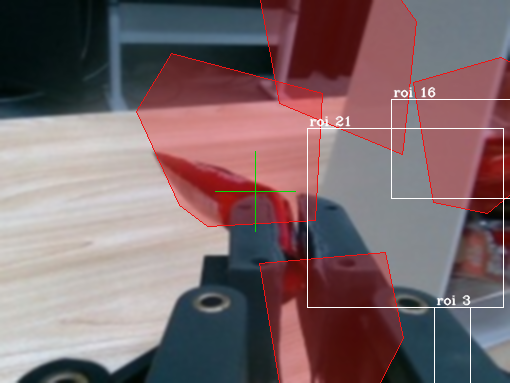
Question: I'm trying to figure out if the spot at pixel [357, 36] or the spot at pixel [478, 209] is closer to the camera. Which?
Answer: the spot at pixel [478, 209]

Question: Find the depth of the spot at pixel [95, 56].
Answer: 1.78 m

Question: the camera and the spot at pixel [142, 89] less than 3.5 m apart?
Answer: yes

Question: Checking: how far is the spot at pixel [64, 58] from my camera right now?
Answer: 1.49 m

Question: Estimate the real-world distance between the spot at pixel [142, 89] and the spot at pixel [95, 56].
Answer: 0.23 m

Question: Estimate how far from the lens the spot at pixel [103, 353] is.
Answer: 0.22 m

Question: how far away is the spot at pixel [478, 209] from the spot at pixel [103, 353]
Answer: 0.19 m

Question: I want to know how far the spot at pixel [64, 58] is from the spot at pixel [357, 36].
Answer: 1.47 m

